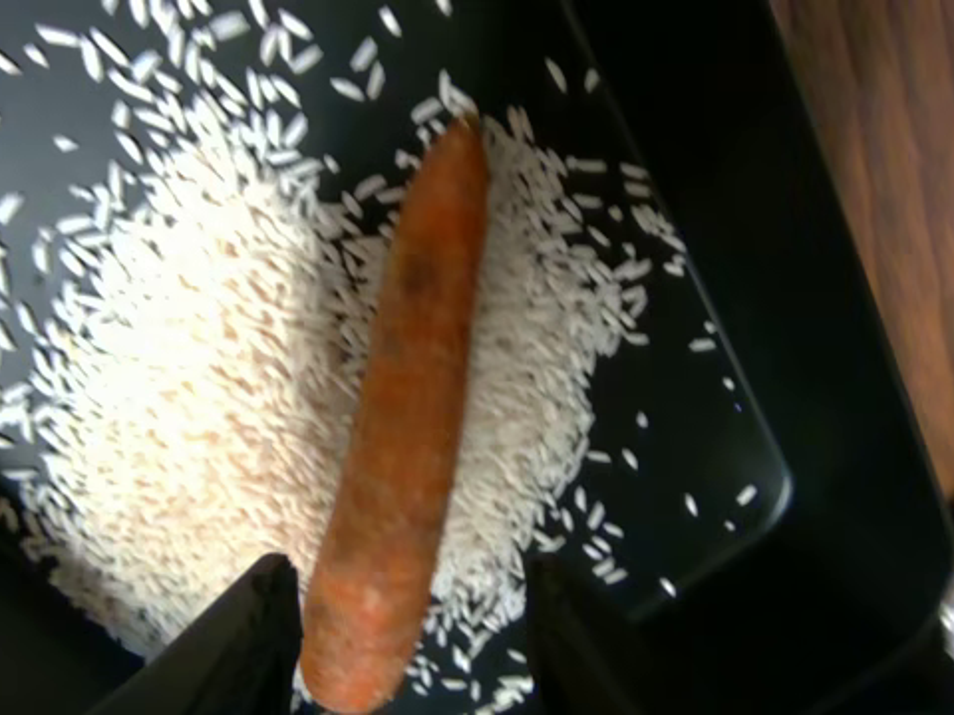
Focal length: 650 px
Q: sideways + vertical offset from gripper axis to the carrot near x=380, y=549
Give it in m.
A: left 0.004m and down 0.021m
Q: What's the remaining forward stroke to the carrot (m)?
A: 0.030m
